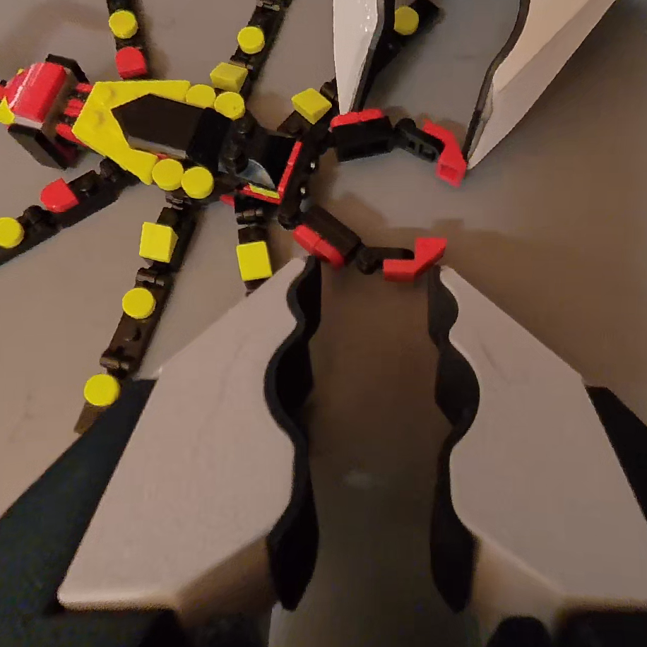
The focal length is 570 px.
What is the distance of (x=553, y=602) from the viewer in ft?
0.199

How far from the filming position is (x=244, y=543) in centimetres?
7.0

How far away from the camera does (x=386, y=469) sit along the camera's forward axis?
0.148 metres

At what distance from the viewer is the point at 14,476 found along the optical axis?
15.3 centimetres

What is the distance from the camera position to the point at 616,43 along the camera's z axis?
18.0 cm

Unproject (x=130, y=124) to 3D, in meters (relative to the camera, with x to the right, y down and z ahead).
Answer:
(-0.048, -0.051, 0.153)

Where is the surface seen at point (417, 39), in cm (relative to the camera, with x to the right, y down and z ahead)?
(3.2, -9.2, 18.3)

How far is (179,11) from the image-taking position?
0.191 meters

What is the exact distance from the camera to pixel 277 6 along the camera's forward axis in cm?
18.4

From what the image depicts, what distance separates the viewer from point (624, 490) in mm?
72

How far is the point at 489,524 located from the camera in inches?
2.73
